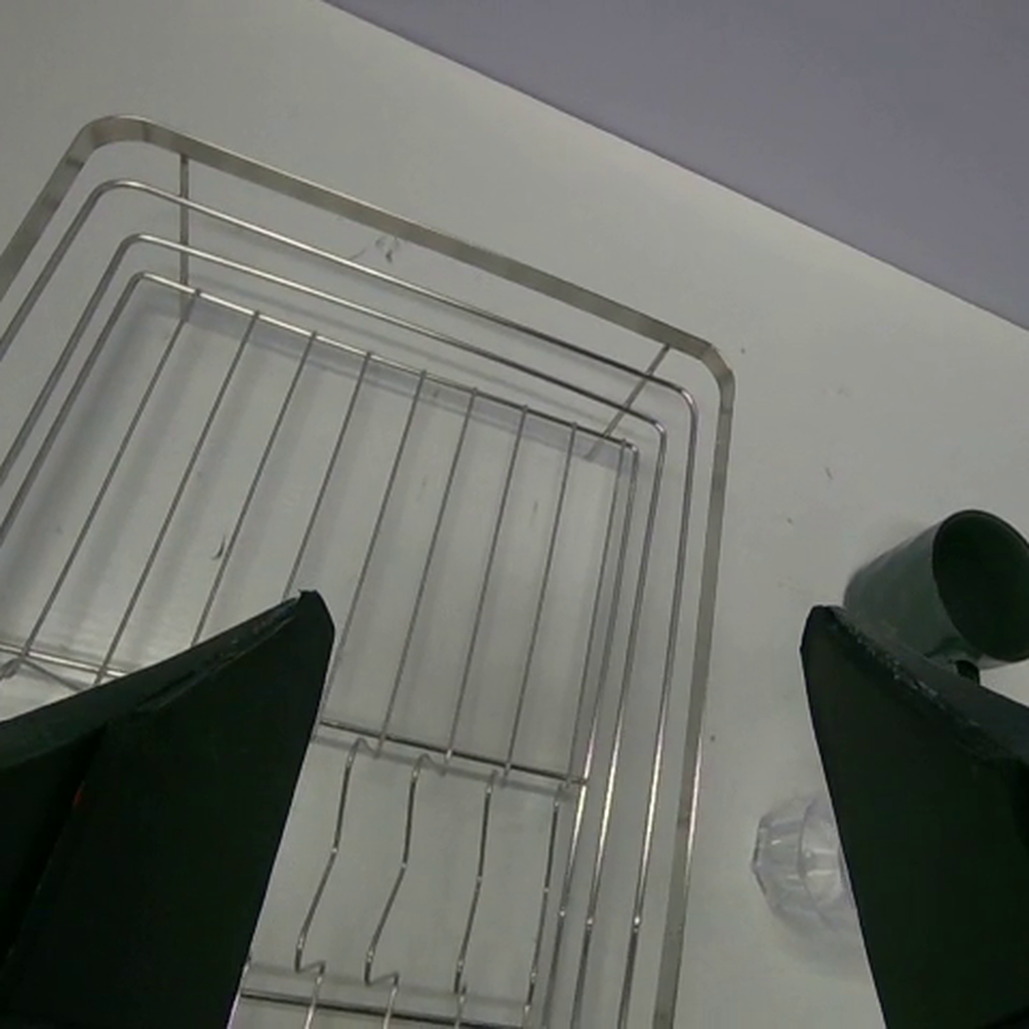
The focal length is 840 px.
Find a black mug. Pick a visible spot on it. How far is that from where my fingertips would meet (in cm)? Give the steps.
Where the fingertips would meet: at (563, 620), depth ≈ 14.9 cm
Black mug: at (935, 594), depth ≈ 46.0 cm
Ahead = object depth − fingertip depth = 46.0 − 14.9 = 31.1 cm
Right of the fingertips ≈ 19.2 cm
Down from the fingertips ≈ 2.3 cm
Straight-line distance = √(ahead² + right² + down²) = √(31.1² + 19.2² + 2.3²) = 36.6 cm
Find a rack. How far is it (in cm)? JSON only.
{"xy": [198, 412], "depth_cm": 42.8}
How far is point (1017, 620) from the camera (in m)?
0.497
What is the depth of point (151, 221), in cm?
45.5
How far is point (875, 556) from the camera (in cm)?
56.6
